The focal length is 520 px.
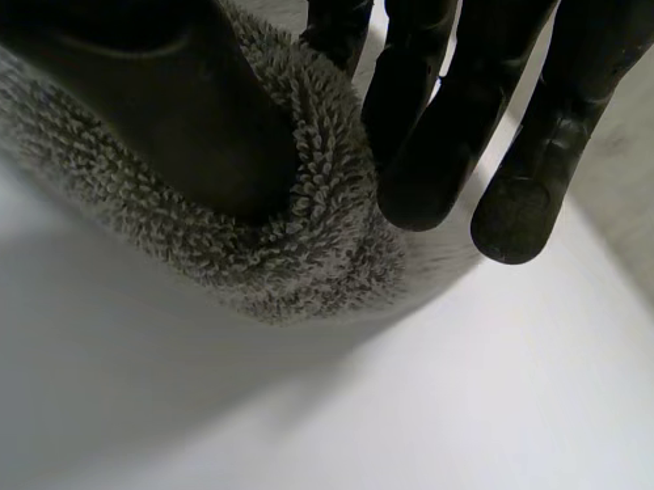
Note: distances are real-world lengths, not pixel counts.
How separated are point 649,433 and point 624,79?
38.6 cm

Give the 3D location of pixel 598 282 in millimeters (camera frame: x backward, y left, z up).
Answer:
(-491, -265, -37)

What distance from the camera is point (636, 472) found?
0.939 ft

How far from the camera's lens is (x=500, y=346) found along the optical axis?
9.84 inches

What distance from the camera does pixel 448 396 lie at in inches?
8.22

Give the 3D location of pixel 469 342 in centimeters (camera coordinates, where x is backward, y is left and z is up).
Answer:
(-23.6, -6.6, -4.5)

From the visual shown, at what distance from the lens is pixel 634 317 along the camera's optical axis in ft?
1.613

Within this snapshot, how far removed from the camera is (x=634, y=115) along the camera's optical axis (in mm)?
545

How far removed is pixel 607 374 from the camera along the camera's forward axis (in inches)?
13.23

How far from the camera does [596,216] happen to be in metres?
0.584

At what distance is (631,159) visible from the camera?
55.5cm

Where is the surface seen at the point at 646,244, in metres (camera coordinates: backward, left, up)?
(-0.559, -0.357, 0.001)

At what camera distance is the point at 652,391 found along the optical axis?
38.4 cm
